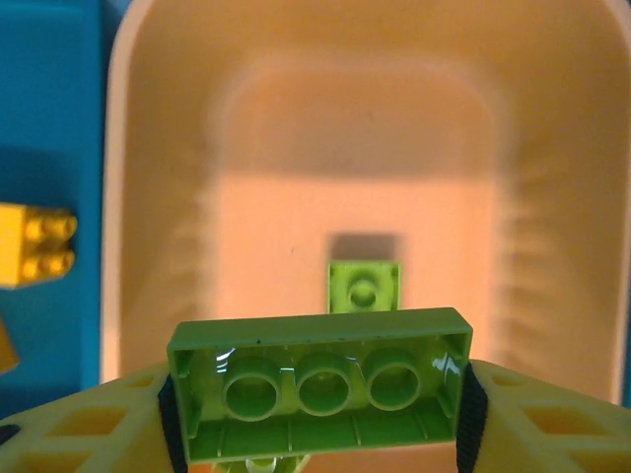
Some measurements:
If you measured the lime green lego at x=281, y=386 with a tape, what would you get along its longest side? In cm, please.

6.0 cm.

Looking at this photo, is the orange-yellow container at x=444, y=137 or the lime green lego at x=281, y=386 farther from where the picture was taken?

The orange-yellow container.

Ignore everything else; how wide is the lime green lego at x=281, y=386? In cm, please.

3.0 cm.

